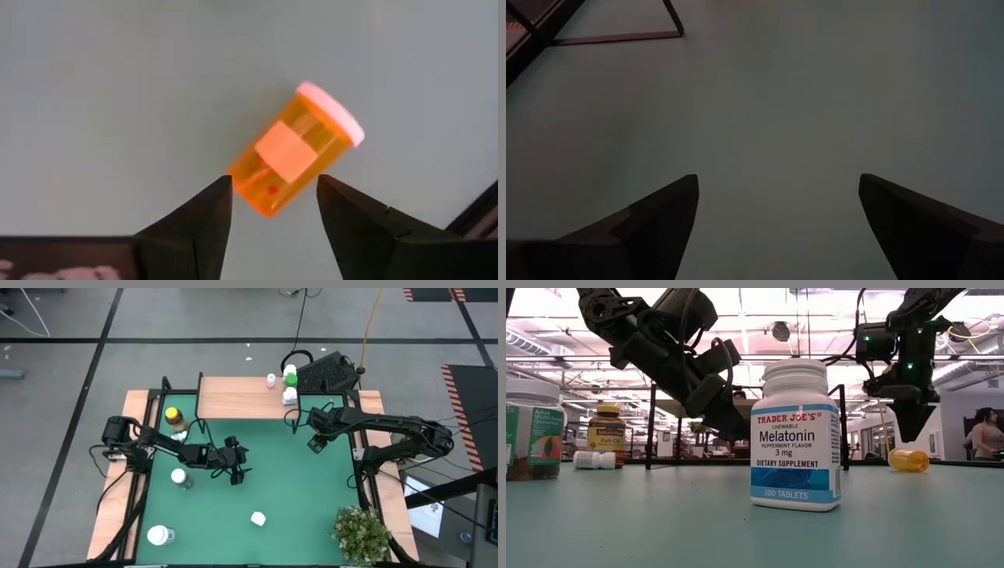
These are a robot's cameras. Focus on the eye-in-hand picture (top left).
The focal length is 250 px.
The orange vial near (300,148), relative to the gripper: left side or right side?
right
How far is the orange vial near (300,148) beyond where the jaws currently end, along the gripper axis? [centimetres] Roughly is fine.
2
